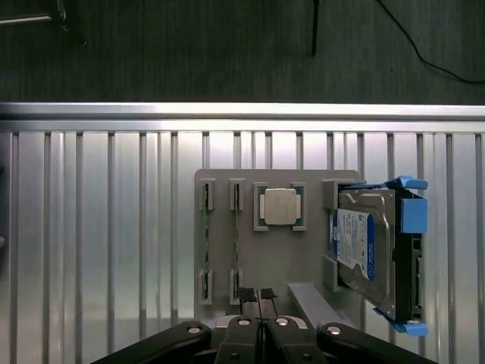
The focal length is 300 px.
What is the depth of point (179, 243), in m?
0.373
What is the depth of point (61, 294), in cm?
36.9
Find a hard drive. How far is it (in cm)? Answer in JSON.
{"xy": [377, 258], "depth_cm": 25.0}
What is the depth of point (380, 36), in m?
1.279
